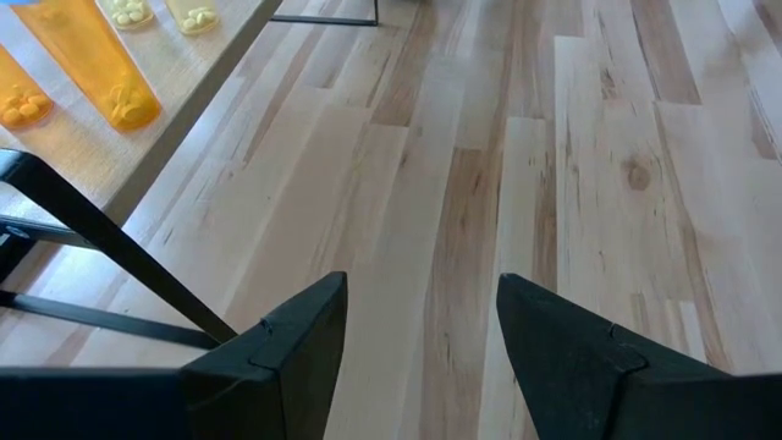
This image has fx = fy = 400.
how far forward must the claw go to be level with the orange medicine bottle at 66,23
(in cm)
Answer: It's 6.2 cm.
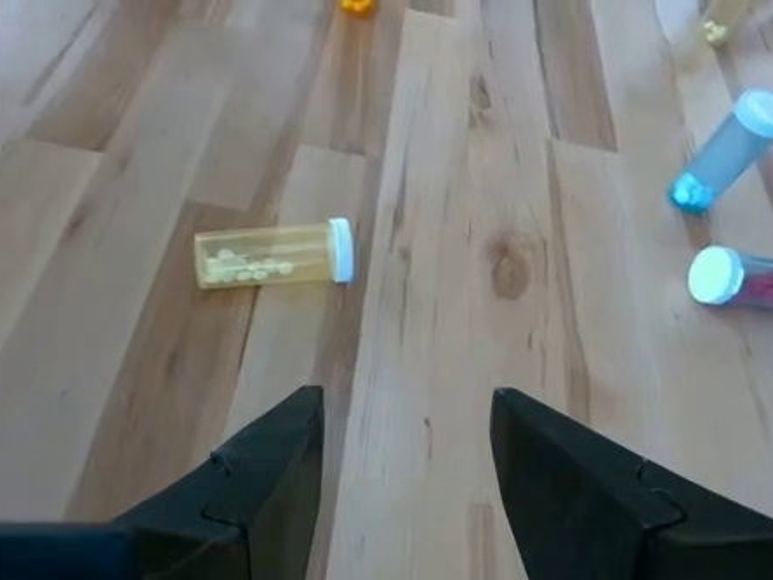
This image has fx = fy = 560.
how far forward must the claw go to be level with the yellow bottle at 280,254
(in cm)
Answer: It's 14.2 cm.
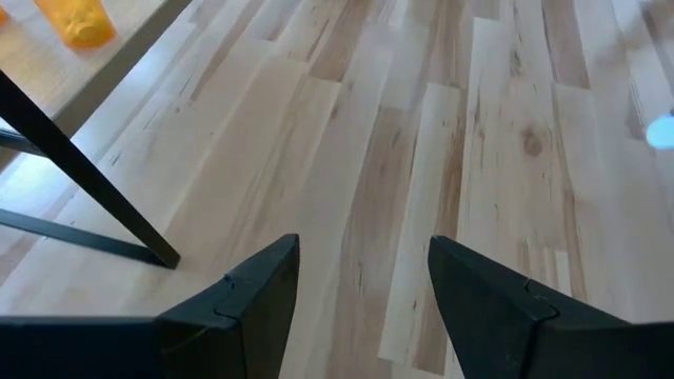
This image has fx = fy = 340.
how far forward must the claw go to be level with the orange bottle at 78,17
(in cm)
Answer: It's 6.9 cm.
